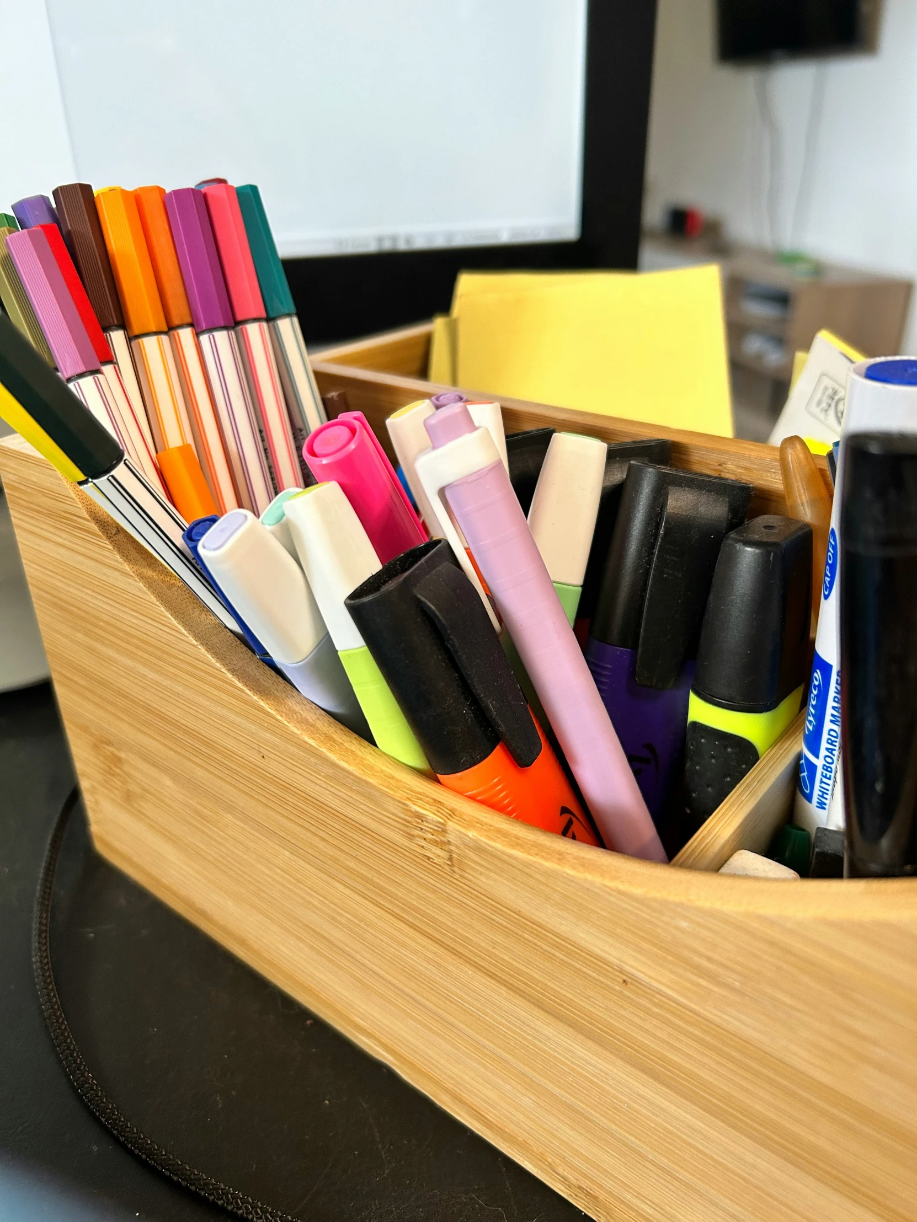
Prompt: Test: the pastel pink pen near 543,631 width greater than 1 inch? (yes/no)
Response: No.

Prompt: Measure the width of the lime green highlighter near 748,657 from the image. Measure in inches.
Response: 0.9 inches

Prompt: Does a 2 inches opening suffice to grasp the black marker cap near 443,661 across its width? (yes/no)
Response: Yes.

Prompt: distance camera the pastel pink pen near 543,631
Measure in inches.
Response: That's 8.6 inches.

